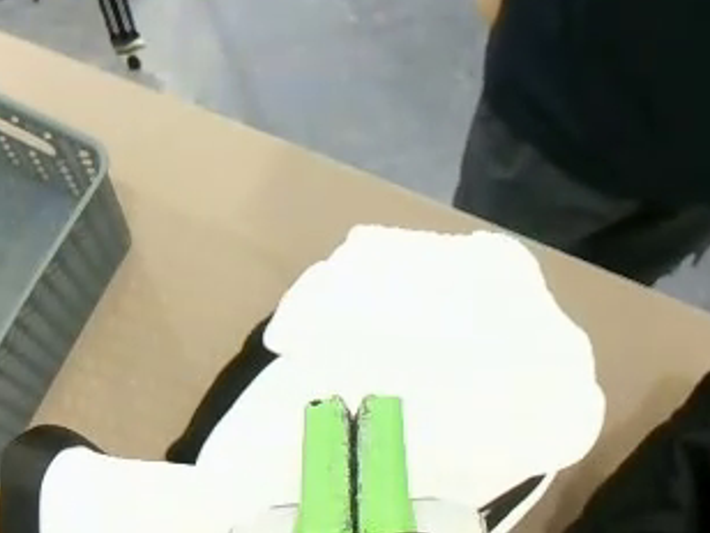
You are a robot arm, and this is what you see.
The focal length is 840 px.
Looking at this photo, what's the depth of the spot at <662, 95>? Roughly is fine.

65 cm.

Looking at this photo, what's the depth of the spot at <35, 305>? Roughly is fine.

54 cm.

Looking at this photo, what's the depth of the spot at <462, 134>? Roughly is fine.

169 cm.

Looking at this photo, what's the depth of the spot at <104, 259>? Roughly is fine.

63 cm.

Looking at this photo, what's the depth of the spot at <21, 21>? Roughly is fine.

181 cm.

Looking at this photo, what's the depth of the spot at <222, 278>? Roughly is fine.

66 cm.

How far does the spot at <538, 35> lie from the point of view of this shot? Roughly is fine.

71 cm.

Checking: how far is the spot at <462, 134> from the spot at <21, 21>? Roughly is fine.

106 cm.

